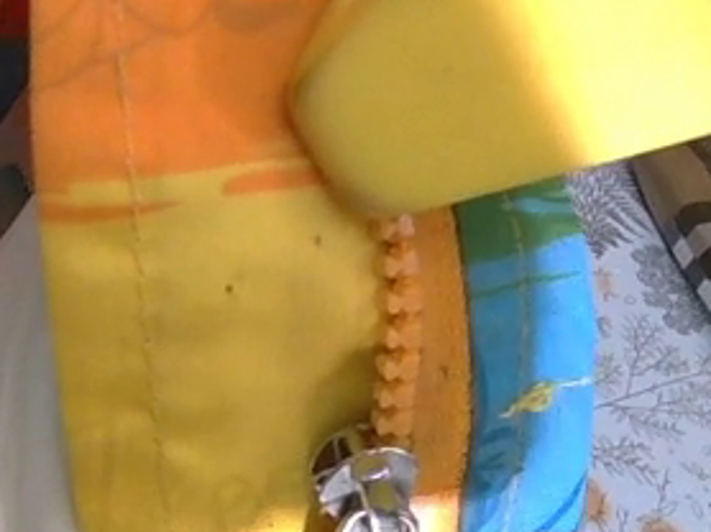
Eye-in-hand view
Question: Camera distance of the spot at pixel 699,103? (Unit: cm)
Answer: 8.5cm

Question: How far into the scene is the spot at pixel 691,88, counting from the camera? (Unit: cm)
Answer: 8.5cm

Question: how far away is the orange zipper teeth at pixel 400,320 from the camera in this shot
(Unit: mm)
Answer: 93mm

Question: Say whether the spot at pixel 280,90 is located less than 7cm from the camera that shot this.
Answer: Nope

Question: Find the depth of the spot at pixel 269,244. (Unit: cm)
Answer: 8.6cm

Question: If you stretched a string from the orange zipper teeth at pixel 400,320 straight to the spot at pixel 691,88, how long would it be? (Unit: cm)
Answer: 3.3cm

